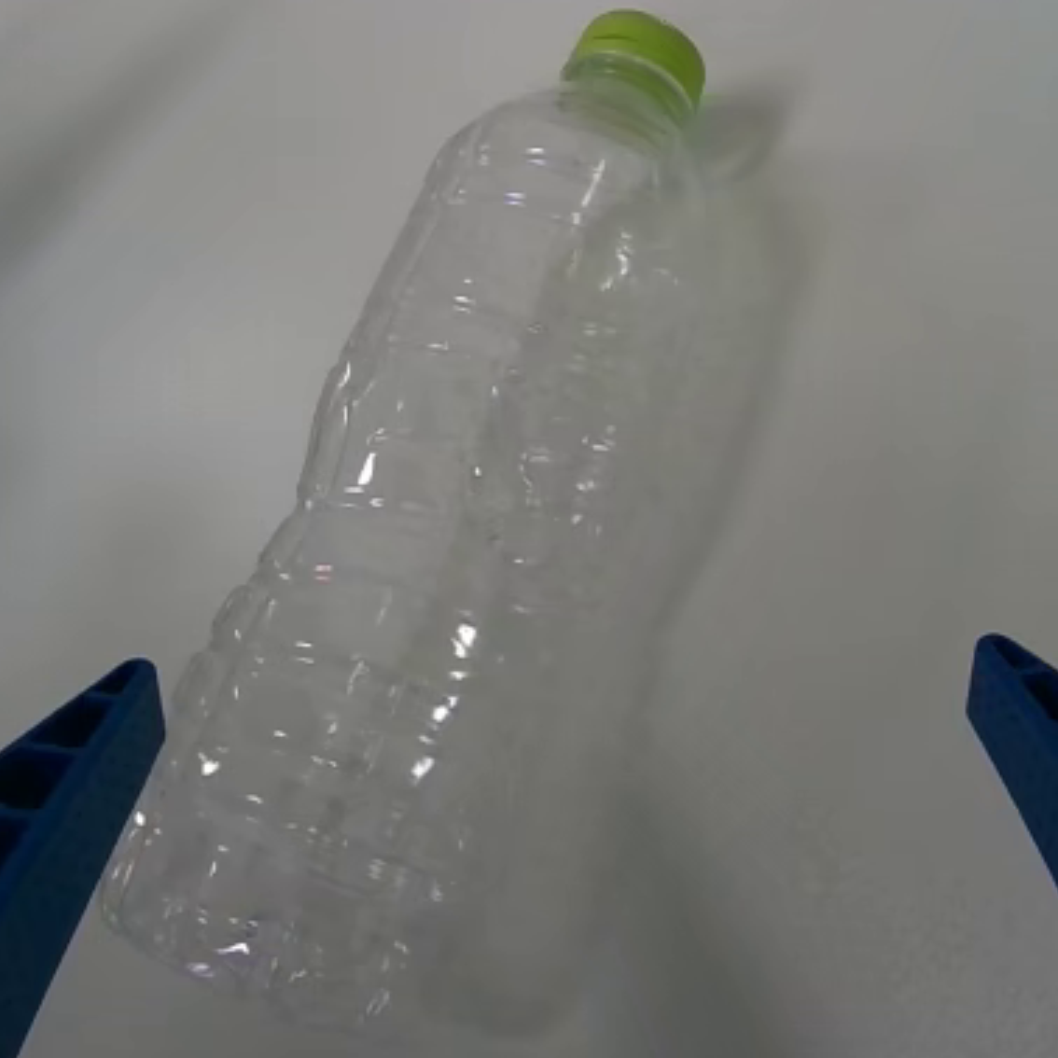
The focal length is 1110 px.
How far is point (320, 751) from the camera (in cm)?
17.6
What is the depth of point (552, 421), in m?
0.216
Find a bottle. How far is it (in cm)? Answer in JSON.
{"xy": [373, 768], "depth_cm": 17.8}
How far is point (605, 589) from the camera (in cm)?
22.4
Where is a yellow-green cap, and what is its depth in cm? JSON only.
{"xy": [670, 54], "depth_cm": 24.3}
